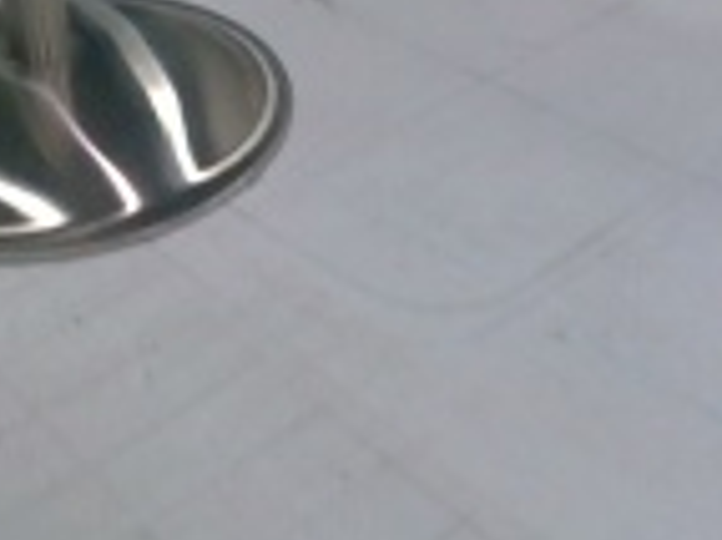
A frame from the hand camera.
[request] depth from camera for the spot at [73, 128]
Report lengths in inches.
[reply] approx. 11.8 in
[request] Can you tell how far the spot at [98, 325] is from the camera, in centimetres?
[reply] approx. 24.9 cm
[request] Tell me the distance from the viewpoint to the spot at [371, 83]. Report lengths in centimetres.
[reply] approx. 33.6 cm
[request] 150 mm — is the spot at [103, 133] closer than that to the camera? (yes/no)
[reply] no
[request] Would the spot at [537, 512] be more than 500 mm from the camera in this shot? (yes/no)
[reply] no
